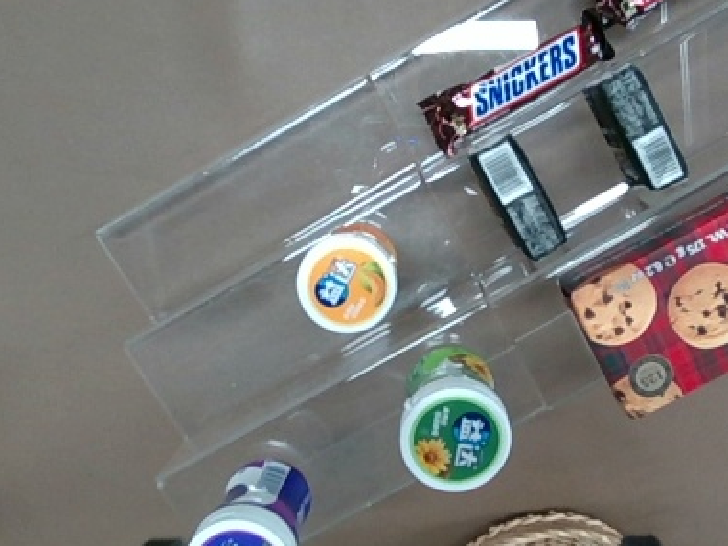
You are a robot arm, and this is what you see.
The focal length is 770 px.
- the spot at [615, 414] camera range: 0.584 m
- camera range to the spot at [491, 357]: 0.485 m
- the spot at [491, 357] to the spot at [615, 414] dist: 0.164 m
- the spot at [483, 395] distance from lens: 0.360 m
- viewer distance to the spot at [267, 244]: 0.585 m
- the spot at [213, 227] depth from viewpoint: 0.587 m
